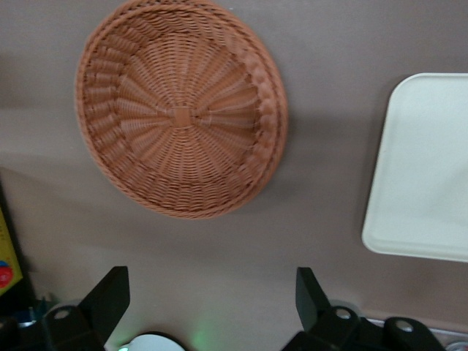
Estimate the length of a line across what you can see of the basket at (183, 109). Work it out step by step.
Actual size ≈ 28.6 cm
Edge pixels: (77, 109), (287, 109)
Apparent size = 287 - 77 = 210 px
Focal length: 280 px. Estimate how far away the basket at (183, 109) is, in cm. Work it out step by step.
Distance = focal length · actual size / apparent size = 280 · 28.6 / 210 = 38.1 cm
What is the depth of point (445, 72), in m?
0.346
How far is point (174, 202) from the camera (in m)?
0.441
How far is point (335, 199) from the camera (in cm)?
43.5
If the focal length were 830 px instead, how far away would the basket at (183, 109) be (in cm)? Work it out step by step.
Distance = focal length · actual size / apparent size = 830 · 28.6 / 210 = 113.0 cm
